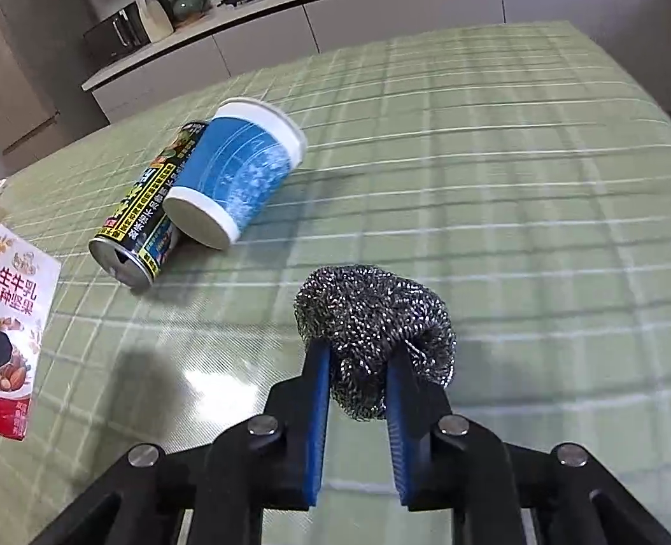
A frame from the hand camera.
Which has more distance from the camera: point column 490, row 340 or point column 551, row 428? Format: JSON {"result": "point column 490, row 340"}
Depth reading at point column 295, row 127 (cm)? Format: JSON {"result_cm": 24.2}
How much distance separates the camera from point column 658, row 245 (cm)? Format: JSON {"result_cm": 15.5}
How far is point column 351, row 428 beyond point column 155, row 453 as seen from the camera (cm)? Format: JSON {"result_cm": 8.6}
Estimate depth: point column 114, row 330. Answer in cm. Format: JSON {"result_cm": 23.6}
